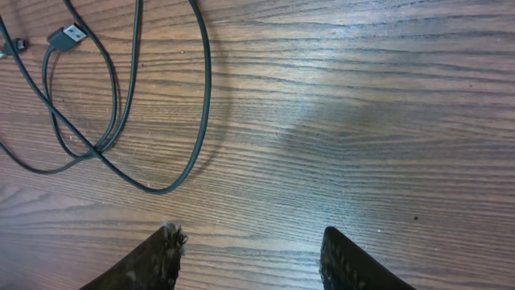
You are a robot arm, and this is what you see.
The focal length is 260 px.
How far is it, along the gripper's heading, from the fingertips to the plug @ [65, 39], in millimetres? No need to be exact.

160 millimetres

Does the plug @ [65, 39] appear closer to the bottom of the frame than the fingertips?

no

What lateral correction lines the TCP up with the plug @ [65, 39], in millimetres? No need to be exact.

left 160 millimetres

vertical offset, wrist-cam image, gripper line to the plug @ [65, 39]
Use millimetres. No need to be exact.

up 61 millimetres

